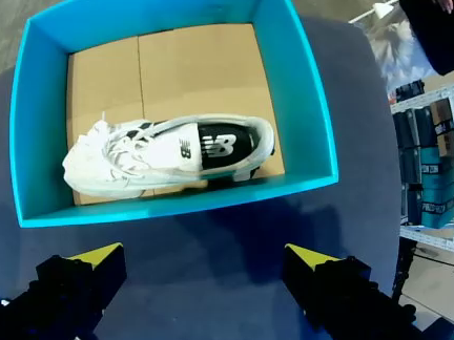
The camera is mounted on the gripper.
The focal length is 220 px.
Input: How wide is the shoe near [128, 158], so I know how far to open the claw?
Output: 7.2 cm
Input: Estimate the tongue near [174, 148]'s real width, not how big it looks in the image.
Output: 4.2 cm
